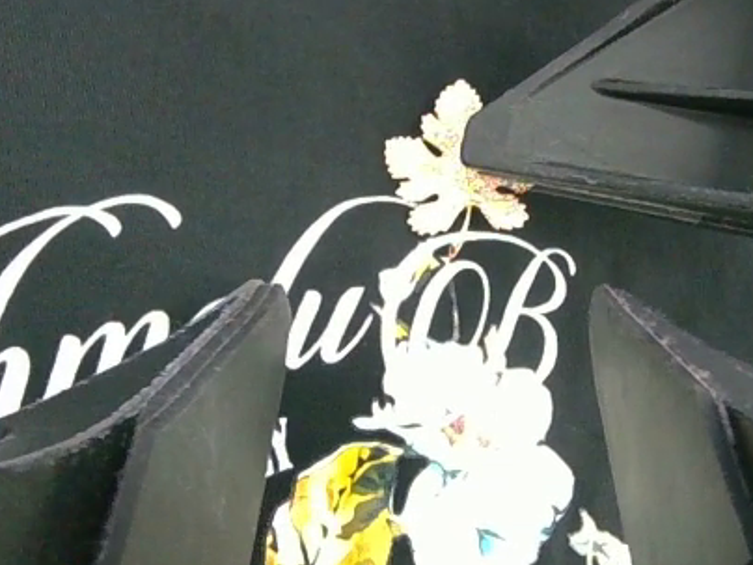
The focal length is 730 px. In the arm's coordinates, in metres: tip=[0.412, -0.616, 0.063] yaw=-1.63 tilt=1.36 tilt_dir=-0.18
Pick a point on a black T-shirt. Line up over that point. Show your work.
Black T-shirt: at (194, 12)
Spot straight below the gripper: (389, 331)
Gap right in the image ≈ -0.055 m
Gap up in the image ≈ 0.066 m
Image right, in the arm's axes = (cos(yaw), sin(yaw)) = (cos(-1.63), sin(-1.63)) = (-0.059, -0.998)
Image up, in the arm's axes = (-sin(yaw), cos(yaw)) = (0.998, -0.059)
Move = gap right * image right + gap up * image up = -0.055 * (-0.059, -0.998) + 0.066 * (0.998, -0.059) = (0.069, 0.051) m
Target = tip + move = (0.412, -0.616) + (0.069, 0.051) = (0.481, -0.565) m
Distance to move = sqrt(0.069^2 + 0.051^2) = 0.086 m
Lined up already (within 0.02 m)? 0.086 >= 0.02, so no
